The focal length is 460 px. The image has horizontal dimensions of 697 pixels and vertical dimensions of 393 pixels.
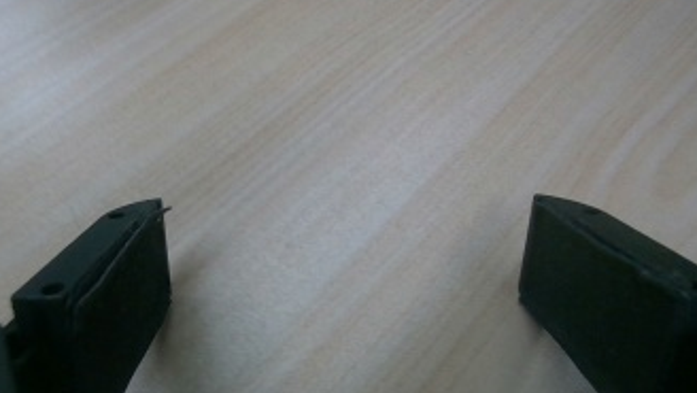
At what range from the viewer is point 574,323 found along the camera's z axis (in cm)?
8.1

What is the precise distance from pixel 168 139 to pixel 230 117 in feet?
0.058

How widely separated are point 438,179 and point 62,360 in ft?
0.300

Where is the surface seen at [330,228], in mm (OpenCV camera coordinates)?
(-5, 8, 113)

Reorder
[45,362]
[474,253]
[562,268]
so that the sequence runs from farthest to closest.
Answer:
1. [474,253]
2. [562,268]
3. [45,362]

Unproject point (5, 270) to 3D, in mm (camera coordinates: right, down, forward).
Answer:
(-81, 18, 102)

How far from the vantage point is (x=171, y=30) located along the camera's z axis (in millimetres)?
141

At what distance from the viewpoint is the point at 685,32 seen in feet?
0.498

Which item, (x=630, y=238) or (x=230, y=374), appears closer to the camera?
(x=630, y=238)

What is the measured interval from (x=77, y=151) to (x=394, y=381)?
99mm

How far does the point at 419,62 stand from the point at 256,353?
9.4cm

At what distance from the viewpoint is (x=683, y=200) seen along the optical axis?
0.123 metres

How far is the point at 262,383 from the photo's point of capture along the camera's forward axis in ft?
0.311

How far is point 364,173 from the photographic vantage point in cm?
12.1

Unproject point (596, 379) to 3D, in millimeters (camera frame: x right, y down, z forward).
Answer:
(39, 29, 77)

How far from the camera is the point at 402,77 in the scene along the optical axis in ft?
0.449

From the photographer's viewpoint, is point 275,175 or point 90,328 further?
point 275,175

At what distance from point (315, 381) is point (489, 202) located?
6.0 centimetres

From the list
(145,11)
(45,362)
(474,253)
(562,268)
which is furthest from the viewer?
(145,11)

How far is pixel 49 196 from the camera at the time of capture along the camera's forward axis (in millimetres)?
112

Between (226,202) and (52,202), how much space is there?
4.5cm

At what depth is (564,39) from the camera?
0.485 ft

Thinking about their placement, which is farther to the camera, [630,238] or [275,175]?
[275,175]
